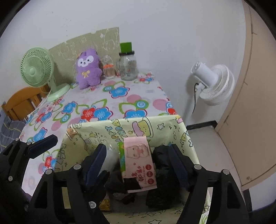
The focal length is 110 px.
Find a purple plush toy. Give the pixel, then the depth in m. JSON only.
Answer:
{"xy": [88, 68], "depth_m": 0.441}

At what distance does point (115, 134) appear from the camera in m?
0.177

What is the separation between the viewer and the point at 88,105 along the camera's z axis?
0.372 meters

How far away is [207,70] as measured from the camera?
0.452m

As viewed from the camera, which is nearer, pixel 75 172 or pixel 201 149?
pixel 75 172

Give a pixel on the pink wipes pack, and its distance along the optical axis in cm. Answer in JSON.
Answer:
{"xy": [139, 158], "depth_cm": 14.9}

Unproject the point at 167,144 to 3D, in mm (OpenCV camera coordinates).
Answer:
(60, 51, 201)

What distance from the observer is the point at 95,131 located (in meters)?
0.172

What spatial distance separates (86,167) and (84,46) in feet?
2.086

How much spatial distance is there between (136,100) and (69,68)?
1.685ft

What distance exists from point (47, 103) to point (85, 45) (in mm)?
388

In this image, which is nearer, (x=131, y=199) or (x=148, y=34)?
(x=131, y=199)

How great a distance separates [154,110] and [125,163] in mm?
219

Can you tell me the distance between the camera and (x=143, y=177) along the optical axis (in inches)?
5.04

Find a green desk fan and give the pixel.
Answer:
[37, 66]

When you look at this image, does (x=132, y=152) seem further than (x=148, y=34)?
No

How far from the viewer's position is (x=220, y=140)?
991 millimetres

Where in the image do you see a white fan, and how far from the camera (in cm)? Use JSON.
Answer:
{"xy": [214, 82], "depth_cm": 47.1}

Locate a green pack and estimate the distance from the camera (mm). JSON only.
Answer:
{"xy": [121, 155], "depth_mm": 160}

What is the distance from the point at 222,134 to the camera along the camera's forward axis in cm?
96.3

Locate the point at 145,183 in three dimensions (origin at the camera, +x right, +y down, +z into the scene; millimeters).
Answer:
(12, 88, 122)

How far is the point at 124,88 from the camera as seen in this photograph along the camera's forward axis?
441mm

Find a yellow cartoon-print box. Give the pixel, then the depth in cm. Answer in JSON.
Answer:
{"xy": [110, 129], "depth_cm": 17.0}
